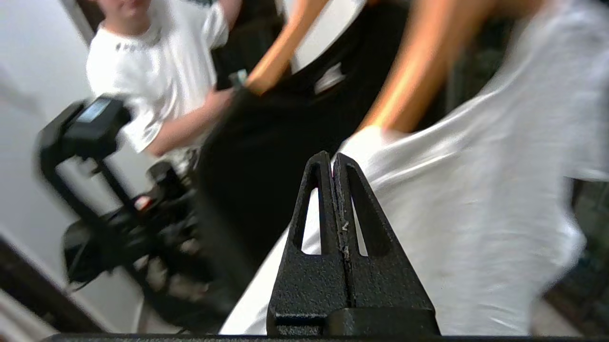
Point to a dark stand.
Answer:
(90, 138)

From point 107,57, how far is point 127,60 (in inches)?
2.31

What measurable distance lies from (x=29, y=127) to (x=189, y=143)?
0.877 metres

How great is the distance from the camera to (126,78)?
41.02 inches

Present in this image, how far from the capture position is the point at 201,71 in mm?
1235

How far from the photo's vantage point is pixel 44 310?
118.0 cm

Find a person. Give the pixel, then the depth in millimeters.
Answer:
(156, 66), 1115 millimeters

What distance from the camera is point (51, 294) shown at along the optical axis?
3.903 feet

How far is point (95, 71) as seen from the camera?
39.33 inches

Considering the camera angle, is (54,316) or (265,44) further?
(265,44)

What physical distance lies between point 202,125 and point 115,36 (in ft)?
1.332

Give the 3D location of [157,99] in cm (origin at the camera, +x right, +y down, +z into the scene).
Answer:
(-54.2, -27.3, 113.2)

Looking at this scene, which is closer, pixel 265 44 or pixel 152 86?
pixel 152 86

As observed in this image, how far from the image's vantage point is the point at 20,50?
131.5cm

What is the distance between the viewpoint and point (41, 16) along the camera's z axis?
1264 mm

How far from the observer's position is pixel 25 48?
1.313 meters

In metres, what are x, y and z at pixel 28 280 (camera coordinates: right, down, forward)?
(-1.029, 0.406, 1.143)

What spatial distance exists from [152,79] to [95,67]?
0.174m
